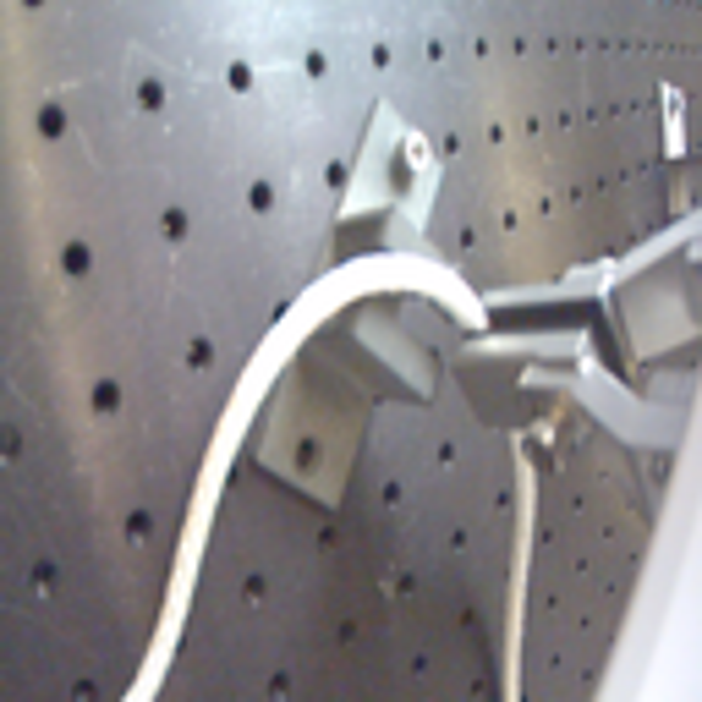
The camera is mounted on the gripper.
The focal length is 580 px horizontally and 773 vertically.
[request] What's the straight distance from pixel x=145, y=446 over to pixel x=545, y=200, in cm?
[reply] 16.7 cm
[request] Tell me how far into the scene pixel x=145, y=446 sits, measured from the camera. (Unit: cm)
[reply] 12.7 cm
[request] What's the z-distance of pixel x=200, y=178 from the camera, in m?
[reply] 0.133 m
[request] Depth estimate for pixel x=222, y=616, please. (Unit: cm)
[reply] 13.9 cm
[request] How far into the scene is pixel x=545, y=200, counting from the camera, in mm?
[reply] 220 mm
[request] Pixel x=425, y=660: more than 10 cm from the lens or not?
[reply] Yep
